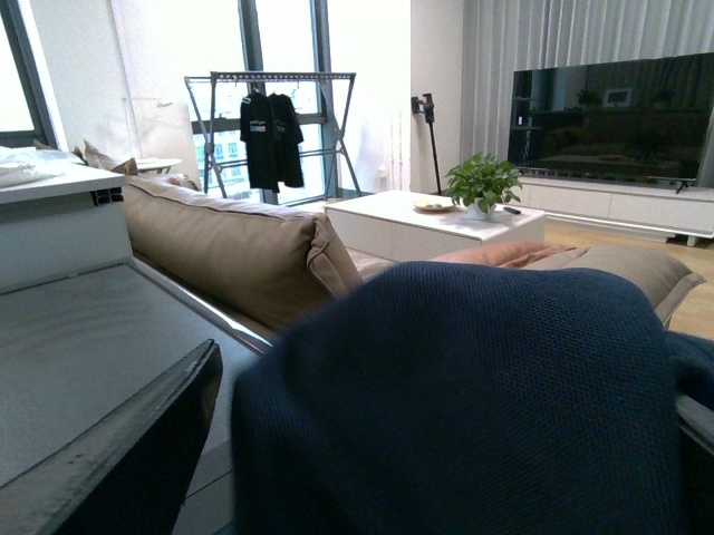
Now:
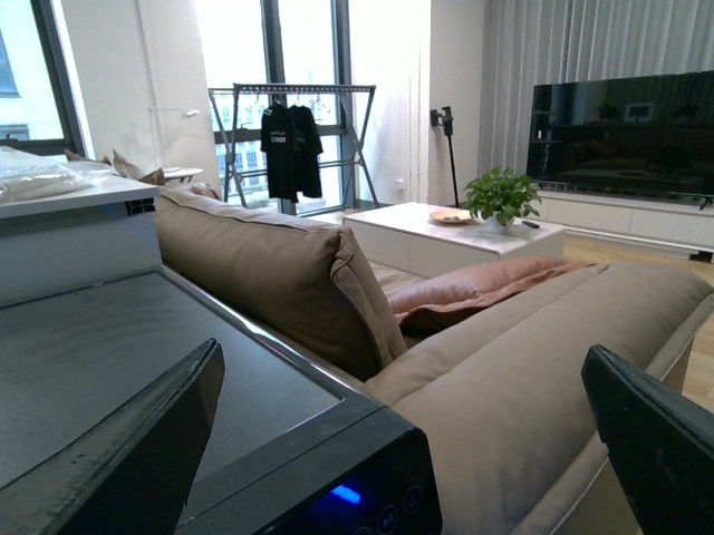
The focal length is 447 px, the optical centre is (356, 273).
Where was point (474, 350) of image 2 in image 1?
hidden
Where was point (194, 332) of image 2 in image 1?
[163, 325]
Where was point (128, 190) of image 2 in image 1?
[93, 179]
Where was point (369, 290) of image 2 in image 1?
[347, 278]
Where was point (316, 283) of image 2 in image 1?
[293, 272]
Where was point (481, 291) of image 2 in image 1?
hidden
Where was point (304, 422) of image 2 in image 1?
hidden
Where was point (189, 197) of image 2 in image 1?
[162, 187]
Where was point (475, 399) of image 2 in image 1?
hidden
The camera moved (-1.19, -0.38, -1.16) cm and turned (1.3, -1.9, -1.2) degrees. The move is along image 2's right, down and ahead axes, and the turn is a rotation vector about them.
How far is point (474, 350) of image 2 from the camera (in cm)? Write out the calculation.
In image 1: hidden, so can't triangulate
Estimated depth ≈ 67.6 cm
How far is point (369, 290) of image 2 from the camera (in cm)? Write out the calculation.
In image 1: (347, 278)
Lens distortion: small
With the camera's turn undone = (347, 278) rotated by (-1.3, 1.9, 1.2) degrees = (362, 288)
Disparity in x = 362 − 369 = -7 px, too small to triangulate
Estimated depth ≈ 70.7 cm
